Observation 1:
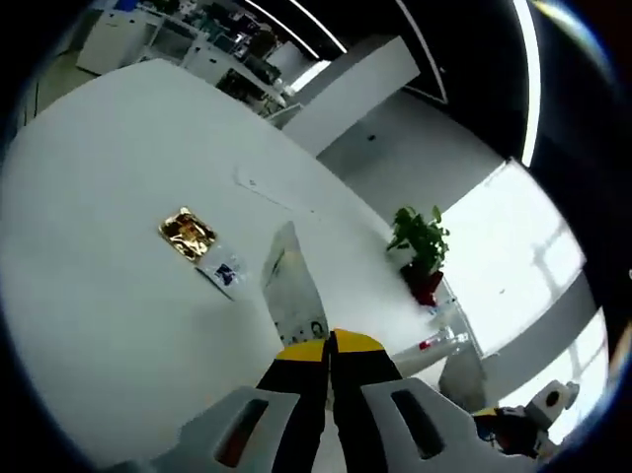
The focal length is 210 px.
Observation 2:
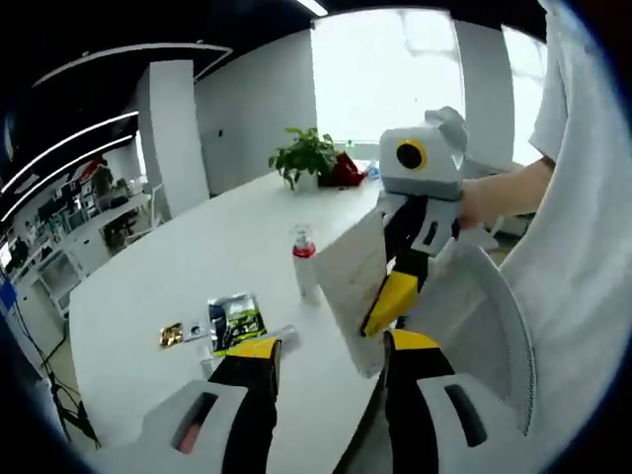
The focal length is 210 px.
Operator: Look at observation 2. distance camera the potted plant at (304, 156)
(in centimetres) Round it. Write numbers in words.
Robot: One hundred one centimetres.
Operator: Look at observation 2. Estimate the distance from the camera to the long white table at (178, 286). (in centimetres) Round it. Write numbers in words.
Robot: Forty-nine centimetres.
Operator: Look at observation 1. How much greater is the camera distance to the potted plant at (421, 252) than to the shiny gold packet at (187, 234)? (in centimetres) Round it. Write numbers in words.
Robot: Sixty-eight centimetres.
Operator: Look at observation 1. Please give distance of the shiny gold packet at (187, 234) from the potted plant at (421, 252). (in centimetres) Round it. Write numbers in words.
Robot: Ninety-four centimetres.
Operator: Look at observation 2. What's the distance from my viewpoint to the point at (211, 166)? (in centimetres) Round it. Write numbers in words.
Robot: Three hundred forty-two centimetres.
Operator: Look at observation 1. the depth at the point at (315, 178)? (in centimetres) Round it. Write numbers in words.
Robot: Eighty-five centimetres.
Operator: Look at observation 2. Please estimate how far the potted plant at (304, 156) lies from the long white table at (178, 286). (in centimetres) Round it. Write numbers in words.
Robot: Eighty-three centimetres.
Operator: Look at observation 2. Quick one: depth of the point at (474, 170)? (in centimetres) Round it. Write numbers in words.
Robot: One hundred twenty-seven centimetres.
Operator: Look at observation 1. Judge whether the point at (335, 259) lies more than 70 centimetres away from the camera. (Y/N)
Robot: N.
